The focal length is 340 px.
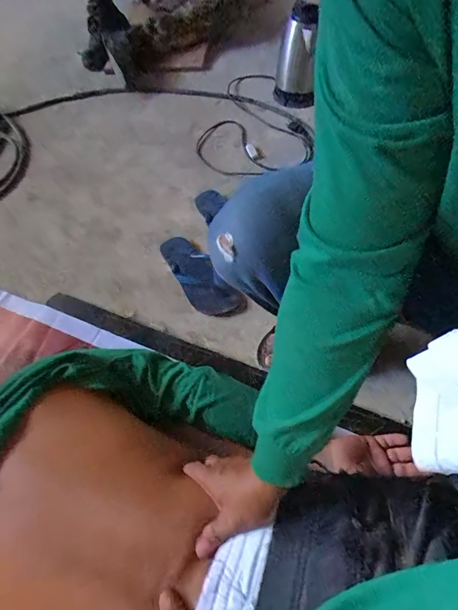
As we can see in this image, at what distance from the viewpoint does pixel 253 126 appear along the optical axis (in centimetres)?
106.9

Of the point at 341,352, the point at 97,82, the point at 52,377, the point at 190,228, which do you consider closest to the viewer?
the point at 341,352

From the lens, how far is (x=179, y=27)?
135.2 centimetres

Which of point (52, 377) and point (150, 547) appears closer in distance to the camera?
point (150, 547)

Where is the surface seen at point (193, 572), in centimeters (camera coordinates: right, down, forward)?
(-3.9, 29.3, 36.6)

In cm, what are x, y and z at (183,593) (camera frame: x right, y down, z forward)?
(-4.8, 30.6, 35.5)

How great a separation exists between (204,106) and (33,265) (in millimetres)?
765

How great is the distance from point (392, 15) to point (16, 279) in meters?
0.904

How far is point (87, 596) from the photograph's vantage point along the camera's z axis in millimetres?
367

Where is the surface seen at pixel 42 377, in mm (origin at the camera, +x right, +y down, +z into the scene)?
(-272, 107, 490)

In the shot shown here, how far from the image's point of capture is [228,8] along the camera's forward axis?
4.025 ft

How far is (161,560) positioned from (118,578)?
0.163 feet

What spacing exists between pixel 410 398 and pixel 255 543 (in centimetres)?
43.2

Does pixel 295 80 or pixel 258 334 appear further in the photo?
pixel 295 80

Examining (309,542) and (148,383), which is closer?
(309,542)

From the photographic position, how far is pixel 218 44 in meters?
1.245

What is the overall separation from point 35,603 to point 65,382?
25.3cm

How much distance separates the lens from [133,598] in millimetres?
359

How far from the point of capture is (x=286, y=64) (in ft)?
3.342

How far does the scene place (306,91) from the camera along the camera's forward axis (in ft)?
3.462

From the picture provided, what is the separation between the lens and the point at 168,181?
0.998 metres

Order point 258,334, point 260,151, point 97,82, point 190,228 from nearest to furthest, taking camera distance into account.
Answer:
point 258,334 → point 190,228 → point 260,151 → point 97,82

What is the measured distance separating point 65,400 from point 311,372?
1.235ft
